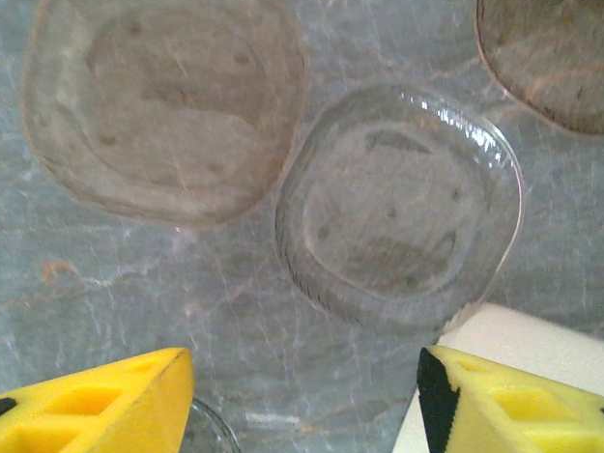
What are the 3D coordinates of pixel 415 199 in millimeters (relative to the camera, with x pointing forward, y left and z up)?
(243, -72, 17)

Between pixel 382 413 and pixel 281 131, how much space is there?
0.192 meters

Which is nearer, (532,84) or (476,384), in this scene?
(476,384)

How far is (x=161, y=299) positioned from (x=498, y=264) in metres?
0.217

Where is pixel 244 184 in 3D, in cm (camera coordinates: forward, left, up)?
(22.7, 3.4, 2.5)

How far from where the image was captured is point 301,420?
241 millimetres

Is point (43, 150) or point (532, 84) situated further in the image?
point (532, 84)

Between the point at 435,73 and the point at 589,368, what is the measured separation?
22.7 centimetres

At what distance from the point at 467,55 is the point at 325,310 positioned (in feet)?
0.608

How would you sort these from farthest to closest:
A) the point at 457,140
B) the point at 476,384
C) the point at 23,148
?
the point at 457,140
the point at 23,148
the point at 476,384

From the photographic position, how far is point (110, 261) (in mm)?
219

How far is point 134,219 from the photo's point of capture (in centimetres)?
22.0

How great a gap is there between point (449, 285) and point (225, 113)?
0.179m

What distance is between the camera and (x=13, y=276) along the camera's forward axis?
0.212 m

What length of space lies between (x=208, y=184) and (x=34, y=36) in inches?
4.88

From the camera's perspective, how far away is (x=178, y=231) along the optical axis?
22.4 centimetres

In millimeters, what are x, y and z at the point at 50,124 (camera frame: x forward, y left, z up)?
(210, 142, 58)

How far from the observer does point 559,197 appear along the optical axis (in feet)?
0.844

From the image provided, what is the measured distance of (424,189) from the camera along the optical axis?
9.59 inches

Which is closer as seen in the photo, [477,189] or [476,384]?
[476,384]

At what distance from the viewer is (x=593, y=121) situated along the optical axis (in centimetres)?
25.7

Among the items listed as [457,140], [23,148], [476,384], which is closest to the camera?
[476,384]

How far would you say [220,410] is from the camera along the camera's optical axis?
23.4 cm
